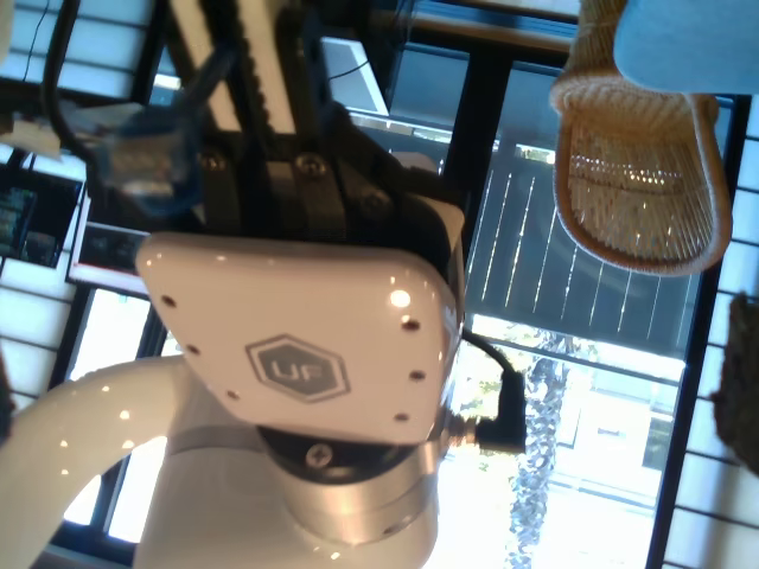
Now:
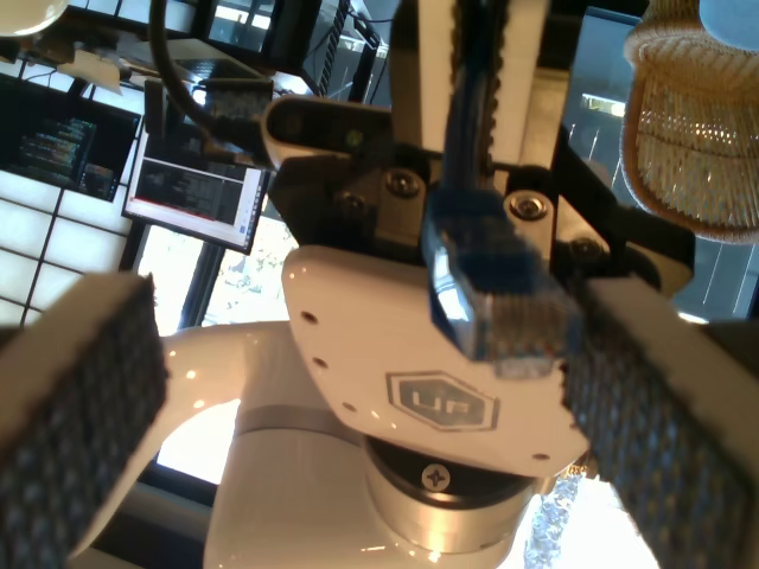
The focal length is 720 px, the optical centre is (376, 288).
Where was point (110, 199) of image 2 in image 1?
[53, 266]
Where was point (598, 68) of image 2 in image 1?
[526, 118]
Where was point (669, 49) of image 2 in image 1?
[591, 96]
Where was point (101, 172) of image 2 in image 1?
[43, 239]
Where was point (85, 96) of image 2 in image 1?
[25, 166]
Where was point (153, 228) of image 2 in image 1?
[98, 292]
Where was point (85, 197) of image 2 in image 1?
[28, 265]
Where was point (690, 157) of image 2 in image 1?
[620, 196]
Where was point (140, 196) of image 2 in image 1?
[84, 261]
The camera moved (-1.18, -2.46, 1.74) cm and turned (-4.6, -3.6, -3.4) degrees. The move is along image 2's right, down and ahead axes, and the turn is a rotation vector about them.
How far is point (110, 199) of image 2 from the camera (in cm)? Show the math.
Match in image 1: (53, 266)
Lens distortion: small
Corrected for the turn = (53, 266) rotated by (4.6, 3.6, 3.4) degrees = (107, 192)
Parallax in y = 192 - 199 = -7 px, too small to triangulate
Estimated depth ~ 217.5 cm
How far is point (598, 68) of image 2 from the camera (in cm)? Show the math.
Match in image 1: (526, 118)
Lens distortion: small
Corrected for the turn = (526, 118) rotated by (4.6, 3.6, 3.4) degrees = (590, 63)
Parallax in x = 590 - 598 = -8 px, too small to triangulate
Estimated depth ~ 253.9 cm
